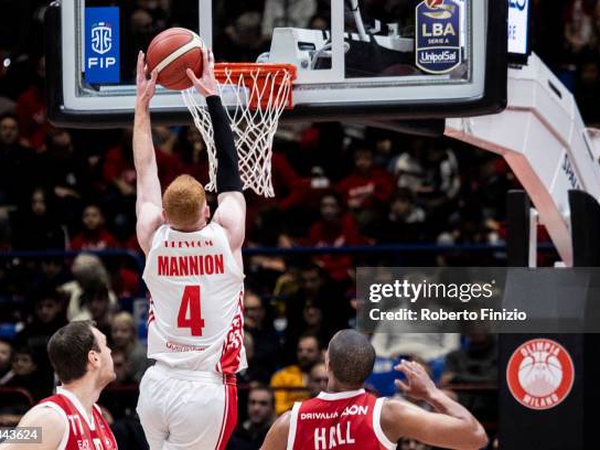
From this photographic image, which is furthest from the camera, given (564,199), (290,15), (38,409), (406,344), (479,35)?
(290,15)

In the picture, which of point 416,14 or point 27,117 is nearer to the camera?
point 416,14

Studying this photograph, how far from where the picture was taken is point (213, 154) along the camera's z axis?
7.08 metres

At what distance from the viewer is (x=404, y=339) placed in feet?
35.0

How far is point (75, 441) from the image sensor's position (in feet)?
18.8

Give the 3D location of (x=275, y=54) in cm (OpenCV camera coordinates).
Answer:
(-13, -89, 725)

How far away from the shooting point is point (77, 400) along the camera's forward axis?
5864 mm

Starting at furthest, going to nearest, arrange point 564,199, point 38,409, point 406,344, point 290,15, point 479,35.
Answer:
point 290,15, point 406,344, point 564,199, point 479,35, point 38,409

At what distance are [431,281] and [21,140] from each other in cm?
489

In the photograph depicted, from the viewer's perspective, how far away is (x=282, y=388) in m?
9.86

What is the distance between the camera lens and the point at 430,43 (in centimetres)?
718

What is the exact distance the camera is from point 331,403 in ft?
20.2

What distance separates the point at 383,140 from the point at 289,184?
1203 mm

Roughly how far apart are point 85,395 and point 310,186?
275 inches

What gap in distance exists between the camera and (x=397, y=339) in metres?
10.6

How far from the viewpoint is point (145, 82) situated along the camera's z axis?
633 centimetres

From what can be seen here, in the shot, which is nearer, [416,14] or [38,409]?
[38,409]

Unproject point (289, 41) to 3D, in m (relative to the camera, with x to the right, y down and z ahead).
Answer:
(-0.05, -0.96, 7.25)

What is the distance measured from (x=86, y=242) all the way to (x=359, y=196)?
8.15 ft

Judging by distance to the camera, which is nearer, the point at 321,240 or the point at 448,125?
the point at 448,125

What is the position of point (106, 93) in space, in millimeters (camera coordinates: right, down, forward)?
(-1036, -705, 7415)

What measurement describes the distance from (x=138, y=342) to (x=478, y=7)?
15.4 ft

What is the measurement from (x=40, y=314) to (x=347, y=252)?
251 centimetres
